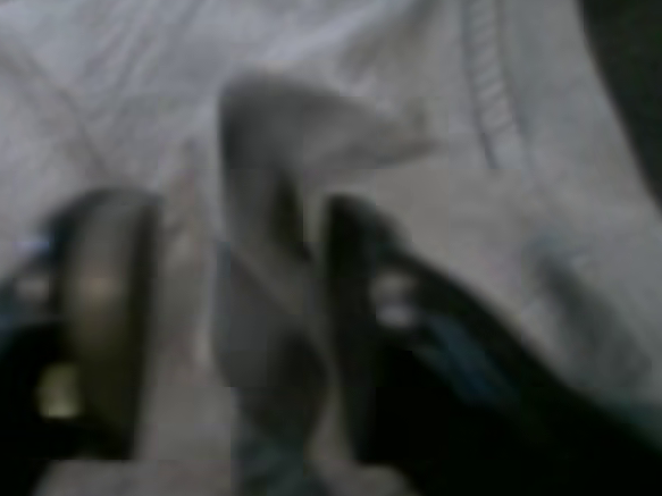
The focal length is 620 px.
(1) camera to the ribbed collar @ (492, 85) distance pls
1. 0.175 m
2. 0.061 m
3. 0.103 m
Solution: 1. 0.175 m
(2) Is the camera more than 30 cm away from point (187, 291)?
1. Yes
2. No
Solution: 2. No
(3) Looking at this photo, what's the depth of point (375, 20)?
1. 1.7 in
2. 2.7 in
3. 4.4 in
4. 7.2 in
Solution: 4. 7.2 in
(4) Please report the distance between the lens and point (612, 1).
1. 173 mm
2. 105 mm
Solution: 1. 173 mm
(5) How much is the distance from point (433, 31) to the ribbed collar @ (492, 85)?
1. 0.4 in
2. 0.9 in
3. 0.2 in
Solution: 2. 0.9 in
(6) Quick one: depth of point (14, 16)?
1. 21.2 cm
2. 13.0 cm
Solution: 1. 21.2 cm
